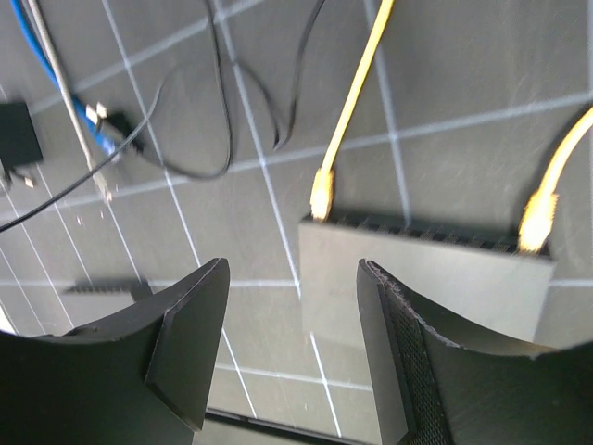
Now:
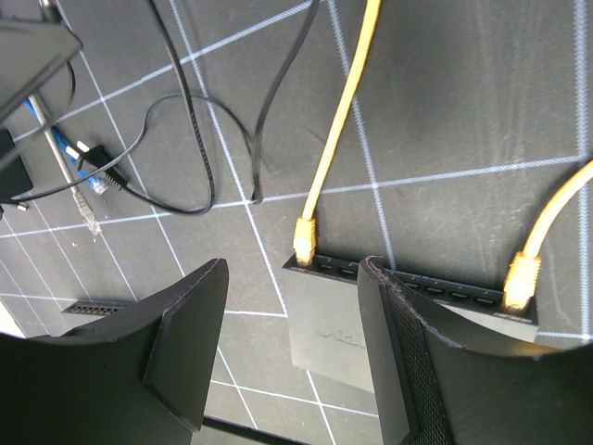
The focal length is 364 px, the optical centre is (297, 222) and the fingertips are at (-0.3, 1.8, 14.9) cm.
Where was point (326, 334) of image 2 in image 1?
[339, 292]
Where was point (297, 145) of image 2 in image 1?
[320, 99]
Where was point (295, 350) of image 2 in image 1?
[305, 314]
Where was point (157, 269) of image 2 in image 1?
[165, 242]
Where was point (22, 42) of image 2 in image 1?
out of view
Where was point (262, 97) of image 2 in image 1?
[288, 54]
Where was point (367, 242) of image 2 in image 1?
[383, 195]
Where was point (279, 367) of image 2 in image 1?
[284, 342]
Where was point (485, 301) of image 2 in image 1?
[501, 246]
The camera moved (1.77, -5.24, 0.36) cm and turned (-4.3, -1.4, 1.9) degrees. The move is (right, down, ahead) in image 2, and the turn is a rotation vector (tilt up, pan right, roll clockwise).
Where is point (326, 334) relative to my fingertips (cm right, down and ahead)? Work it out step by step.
In image 1: (339, 292)
Lens distortion: small
Corrected for the turn = (339, 292) rotated by (4.3, 1.4, -1.9) degrees = (349, 263)
Shift in y = 263 − 334 = -71 px
Pixels from centre = 263 − 222 = 41 px
Depth = (focal length × move down − pixels from centre × move ahead) / shift = (364 × (-5.24) − 41 × 0.36) / (-71) = (-1907.36 − 14.76) / (-71) = -1922.12 / (-71) = 27.1 cm
Right of the camera = (x − centre x) × depth / focal length = (326 − 297) × 27.1 / 364 = 2.2 cm
Down from the camera = (y − centre y) × depth / focal length = (334 − 222) × 27.1 / 364 = 8.3 cm
Offset = (right, down, depth) − fingertips = (2.2, 8.3, 27.1) − (-0.3, 1.8, 14.9) = (2.5, 6.5, 12.2) cm
Between the fingers? no
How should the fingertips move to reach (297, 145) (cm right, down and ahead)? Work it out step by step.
In image 1: (320, 99)
Lens distortion: small
Corrected for the turn = (320, 99) rotated by (4.3, 1.4, -1.9) degrees = (325, 67)
Shift in y = 67 − 145 = -78 px
Pixels from centre = 67 − 222 = -155 px
Depth = (focal length × move down − pixels from centre × move ahead) / shift = (364 × (-5.24) − (-155) × 0.36) / (-78) = (-1907.36 − (-55.8)) / (-78) = -1851.56 / (-78) = 23.7 cm
Right of the camera = (x − centre x) × depth / focal length = (297 − 297) × 23.7 / 364 = 0.0 cm
Down from the camera = (y − centre y) × depth / focal length = (145 − 222) × 23.7 / 364 = -5.0 cm
Offset = (right, down, depth) − fingertips = (0.0, -5.0, 23.7) − (-0.3, 1.8, 14.9) = (0.3, -6.8, 8.8) cm
Between the fingers? no
